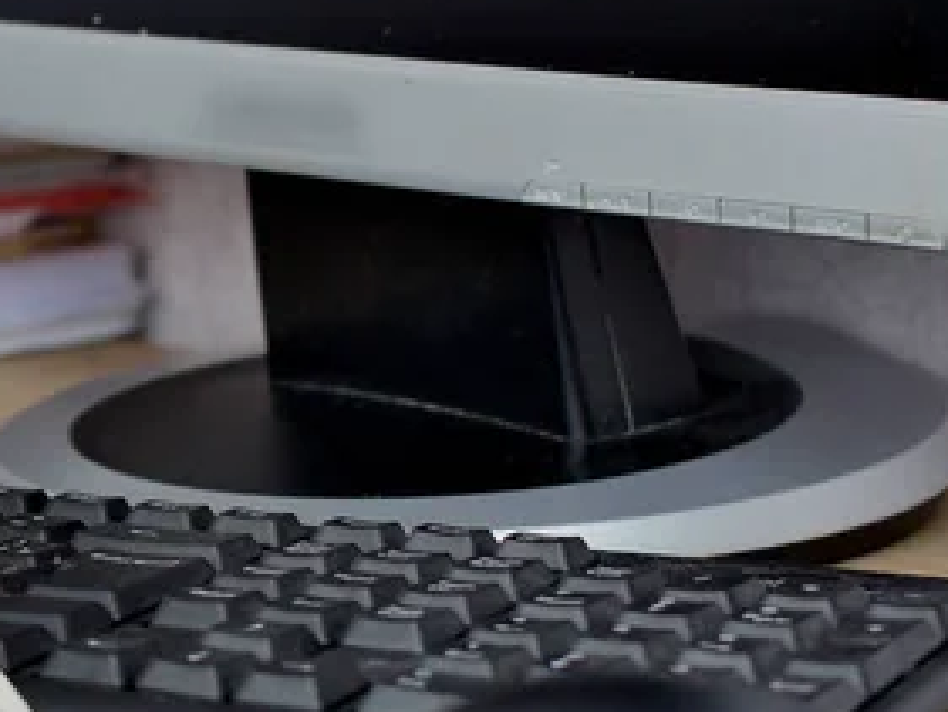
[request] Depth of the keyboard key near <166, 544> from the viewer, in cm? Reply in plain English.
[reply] The keyboard key near <166, 544> sits 94.6 cm from the camera.
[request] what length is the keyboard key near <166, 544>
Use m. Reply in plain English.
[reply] The real-world length of the keyboard key near <166, 544> comes to approximately 0.037 m.
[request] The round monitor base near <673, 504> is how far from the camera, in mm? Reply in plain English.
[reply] Looking through the camera, the round monitor base near <673, 504> is about 1007 mm away.
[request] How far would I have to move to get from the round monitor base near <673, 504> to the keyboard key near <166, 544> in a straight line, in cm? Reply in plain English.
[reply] From the round monitor base near <673, 504> to the keyboard key near <166, 544> it is 12.5 cm.
